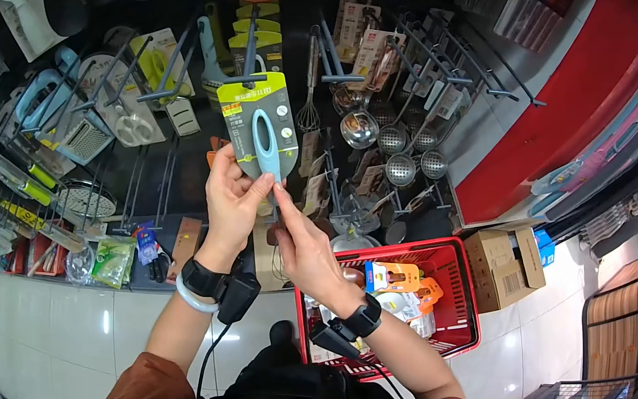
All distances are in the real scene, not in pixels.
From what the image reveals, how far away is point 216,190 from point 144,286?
3.537 feet

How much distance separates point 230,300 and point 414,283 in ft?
1.79

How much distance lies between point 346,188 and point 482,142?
51.0 centimetres

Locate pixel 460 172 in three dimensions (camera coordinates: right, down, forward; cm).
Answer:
(36.1, -6.7, 62.7)

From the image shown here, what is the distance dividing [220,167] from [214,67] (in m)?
0.24

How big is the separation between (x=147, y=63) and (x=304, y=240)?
399 millimetres

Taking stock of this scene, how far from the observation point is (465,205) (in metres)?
0.62

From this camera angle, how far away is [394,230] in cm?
85.4

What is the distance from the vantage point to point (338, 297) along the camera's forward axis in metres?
0.31

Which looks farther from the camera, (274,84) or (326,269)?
(326,269)

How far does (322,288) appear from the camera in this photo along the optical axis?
0.31 metres

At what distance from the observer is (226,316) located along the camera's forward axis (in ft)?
0.97

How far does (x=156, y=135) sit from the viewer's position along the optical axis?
513mm

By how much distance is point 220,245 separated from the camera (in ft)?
0.94

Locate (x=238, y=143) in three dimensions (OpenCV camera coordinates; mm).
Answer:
(-93, -66, 304)

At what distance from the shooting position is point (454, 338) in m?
0.63

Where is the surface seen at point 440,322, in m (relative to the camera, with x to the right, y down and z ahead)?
(0.383, 0.375, 0.723)

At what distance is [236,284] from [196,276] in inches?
1.89

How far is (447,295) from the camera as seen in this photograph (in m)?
0.71
